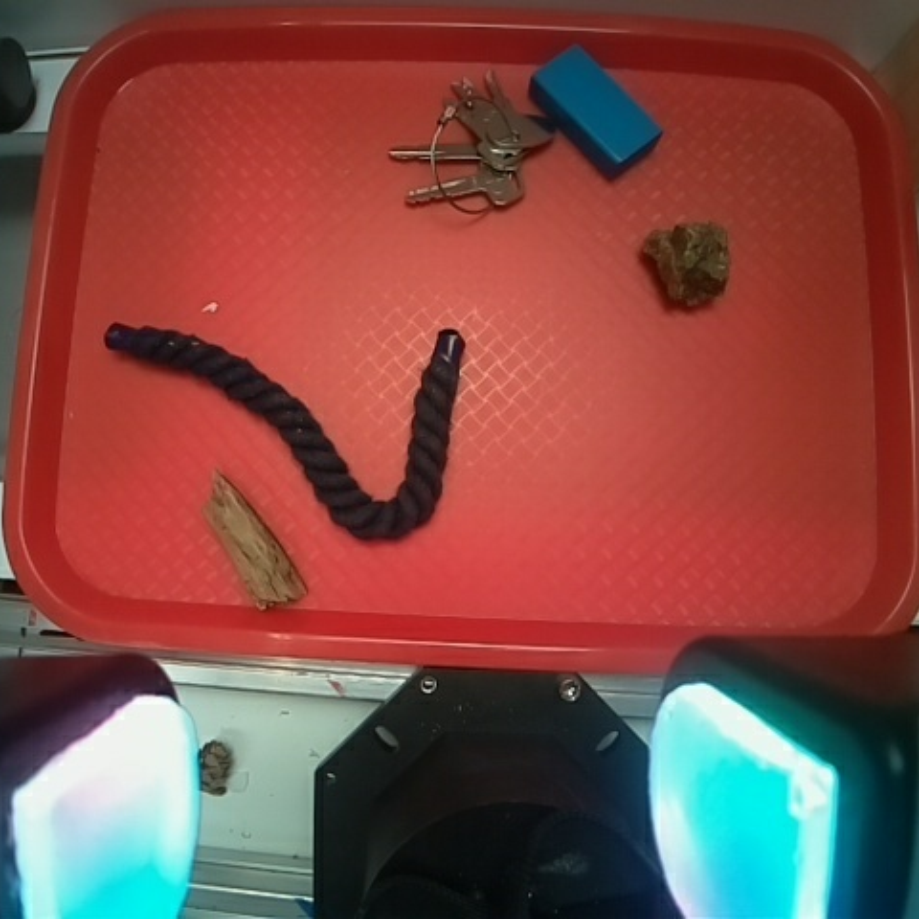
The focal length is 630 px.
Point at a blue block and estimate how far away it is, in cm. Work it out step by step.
Position in the image: (598, 108)
Edges: (568, 135), (618, 84)
Apparent size = sqrt((618 - 568)^2 + (135 - 84)^2) = 71 px
Actual size: about 3.5 cm
Depth = focal length * actual size / apparent size = 630 * 3.5 / 71 = 31.1 cm
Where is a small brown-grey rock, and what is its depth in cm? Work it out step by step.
Position in the image: (692, 261)
Edges: (685, 223), (685, 309)
Apparent size = 309 - 223 = 86 px
Actual size: about 3.9 cm
Depth = focal length * actual size / apparent size = 630 * 3.9 / 86 = 28.6 cm
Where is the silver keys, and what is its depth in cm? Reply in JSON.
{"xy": [471, 148], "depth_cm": 29.9}
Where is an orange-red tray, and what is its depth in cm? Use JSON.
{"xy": [736, 538], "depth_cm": 28.1}
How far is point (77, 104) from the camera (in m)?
0.30
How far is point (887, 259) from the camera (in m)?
0.28
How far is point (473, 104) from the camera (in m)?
0.30
